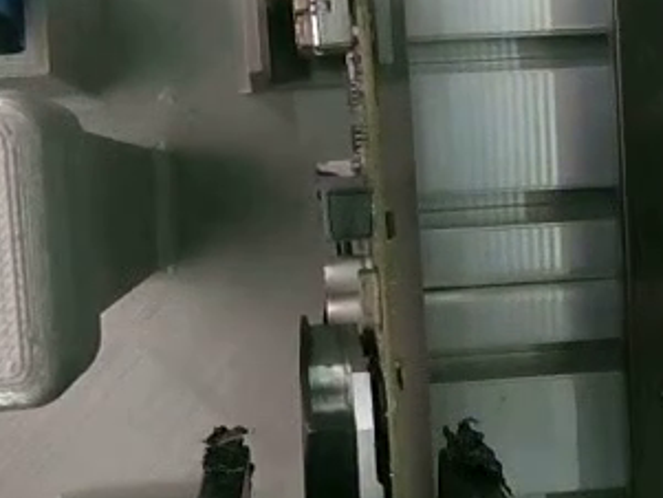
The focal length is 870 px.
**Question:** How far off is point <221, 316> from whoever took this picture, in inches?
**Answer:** 8.6 inches

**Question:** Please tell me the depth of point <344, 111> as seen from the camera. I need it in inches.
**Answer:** 8.5 inches

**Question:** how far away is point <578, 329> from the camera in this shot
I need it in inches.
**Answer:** 9.0 inches

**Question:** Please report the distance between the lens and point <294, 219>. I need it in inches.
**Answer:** 8.6 inches

